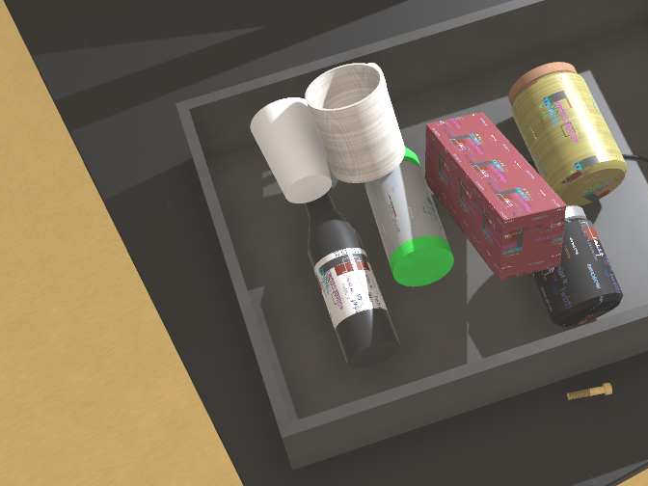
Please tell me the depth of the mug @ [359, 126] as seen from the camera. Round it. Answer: 1.3m
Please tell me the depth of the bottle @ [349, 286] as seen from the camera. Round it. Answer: 1.3m
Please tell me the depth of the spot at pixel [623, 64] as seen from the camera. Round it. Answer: 1.4m
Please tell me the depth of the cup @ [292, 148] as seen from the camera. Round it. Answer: 1.3m
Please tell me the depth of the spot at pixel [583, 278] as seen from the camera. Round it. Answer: 1.2m
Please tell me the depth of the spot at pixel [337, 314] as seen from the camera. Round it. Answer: 1.3m
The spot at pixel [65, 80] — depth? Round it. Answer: 1.5m
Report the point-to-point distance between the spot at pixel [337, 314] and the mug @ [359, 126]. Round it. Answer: 0.2m
